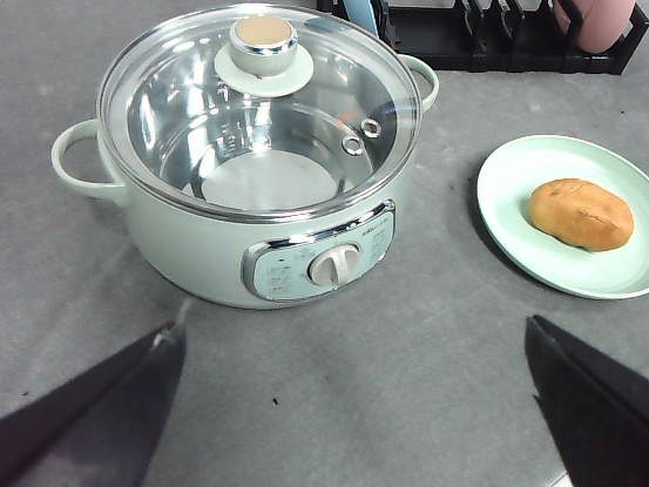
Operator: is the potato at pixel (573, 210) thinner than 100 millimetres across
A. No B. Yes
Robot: B. Yes
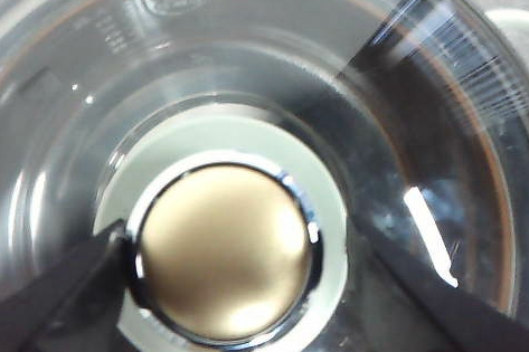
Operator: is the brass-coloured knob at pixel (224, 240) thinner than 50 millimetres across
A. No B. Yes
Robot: B. Yes
